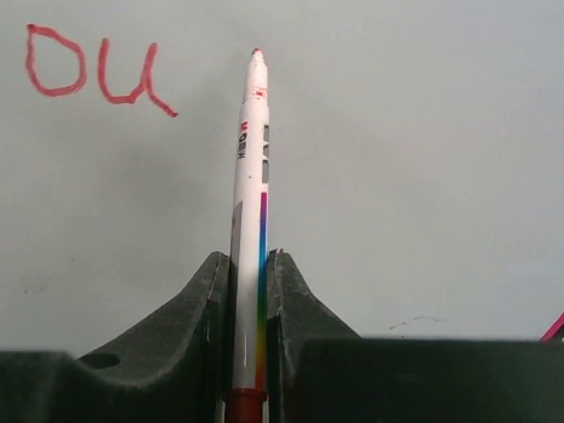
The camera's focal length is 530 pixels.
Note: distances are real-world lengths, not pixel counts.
**how far is it the spot at x=485, y=99 to the spot at x=177, y=302
Answer in a sentence.**
It's about 19.0 cm.

**How do the spot at x=271, y=186 and the spot at x=177, y=302 compare, which is closer to the camera? Tell me briefly.**
Should be the spot at x=177, y=302.

**Answer this for the image: the spot at x=203, y=121 closer to the camera than the spot at x=95, y=304? Return a boolean.**
true

**The spot at x=522, y=44 is how far from the camera? Tell me briefly.**
22.5 cm, roughly.

**How far from the camera would you say the spot at x=92, y=212 is? Tell me briefly.**
Looks like 25.1 cm.

